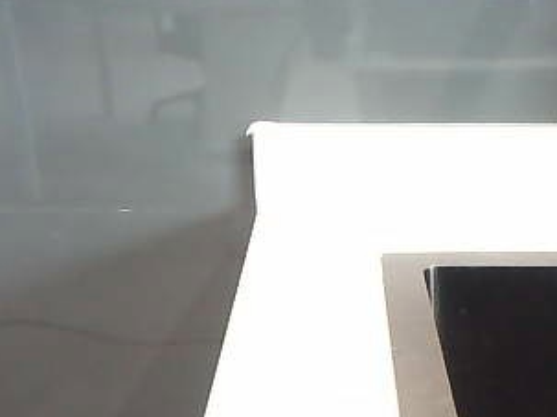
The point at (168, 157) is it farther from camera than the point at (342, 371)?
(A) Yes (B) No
A
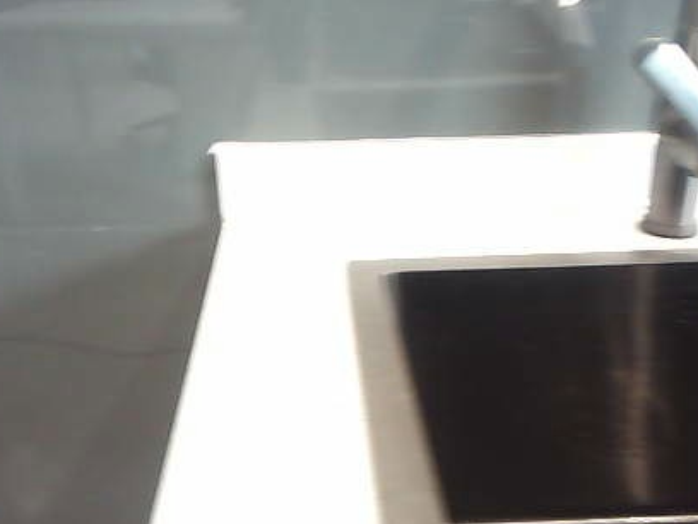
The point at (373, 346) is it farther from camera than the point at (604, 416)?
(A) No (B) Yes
A
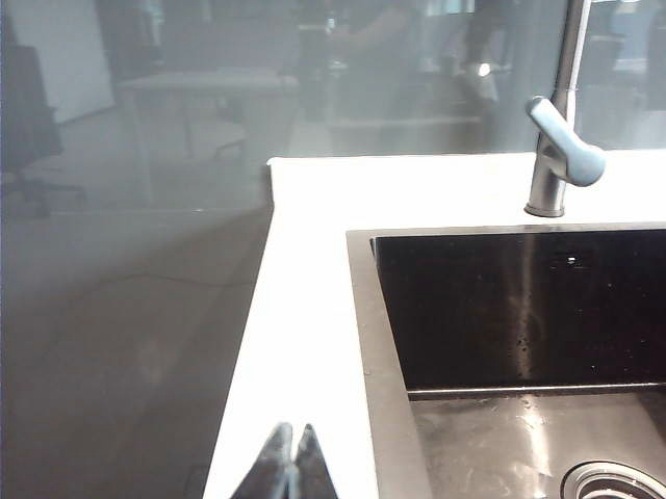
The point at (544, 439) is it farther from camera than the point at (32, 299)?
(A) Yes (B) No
B
